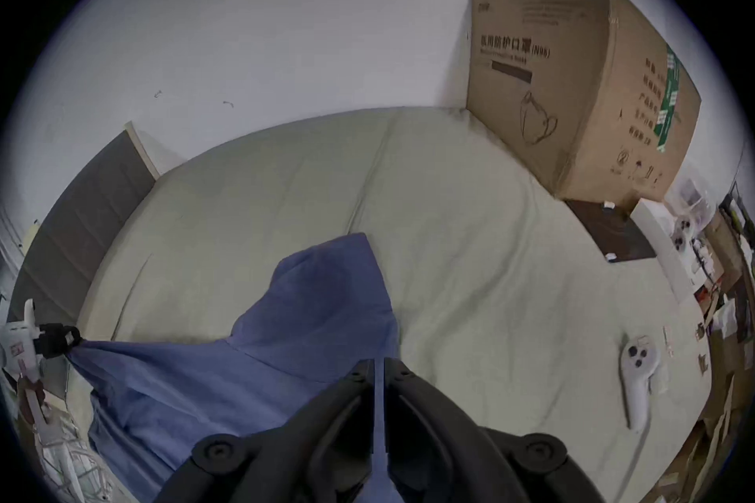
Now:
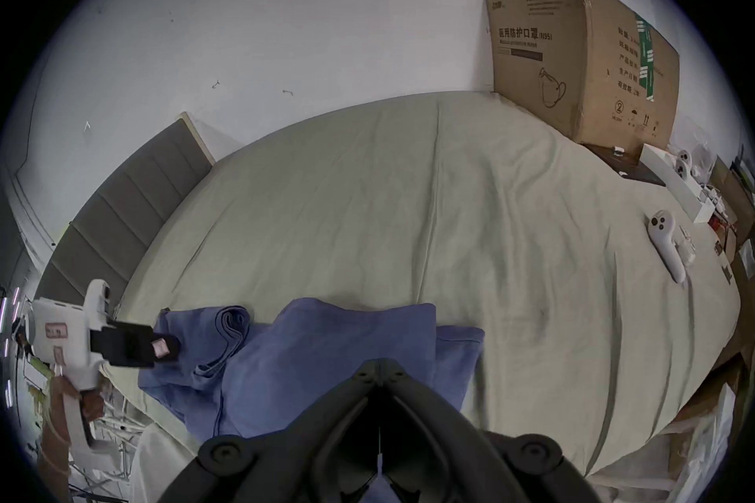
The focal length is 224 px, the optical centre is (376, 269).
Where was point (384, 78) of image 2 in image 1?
[335, 88]
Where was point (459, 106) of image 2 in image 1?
[413, 133]
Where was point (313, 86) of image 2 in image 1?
[254, 97]
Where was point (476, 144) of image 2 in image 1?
[410, 214]
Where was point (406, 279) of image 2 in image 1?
hidden
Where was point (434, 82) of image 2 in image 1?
[394, 94]
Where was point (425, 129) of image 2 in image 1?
[352, 178]
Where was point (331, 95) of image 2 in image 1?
[274, 108]
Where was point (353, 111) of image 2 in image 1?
[291, 131]
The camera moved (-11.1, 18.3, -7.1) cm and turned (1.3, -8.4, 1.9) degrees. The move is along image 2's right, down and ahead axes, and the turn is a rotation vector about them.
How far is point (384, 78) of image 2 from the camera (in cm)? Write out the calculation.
Match in image 1: (335, 88)
Lens distortion: too large to triangulate
Depth by eye ≈ 73.4 cm
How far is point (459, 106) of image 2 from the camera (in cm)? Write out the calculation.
Match in image 1: (413, 133)
Lens distortion: too large to triangulate
Depth by eye ≈ 56.9 cm
